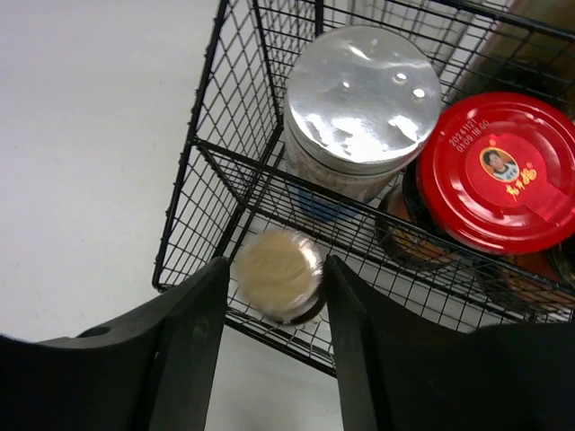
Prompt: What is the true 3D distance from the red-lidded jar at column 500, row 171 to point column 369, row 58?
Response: 6.6 centimeters.

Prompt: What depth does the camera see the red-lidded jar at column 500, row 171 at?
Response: 13.4 centimeters.

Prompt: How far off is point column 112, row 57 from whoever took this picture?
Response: 36.5 centimeters.

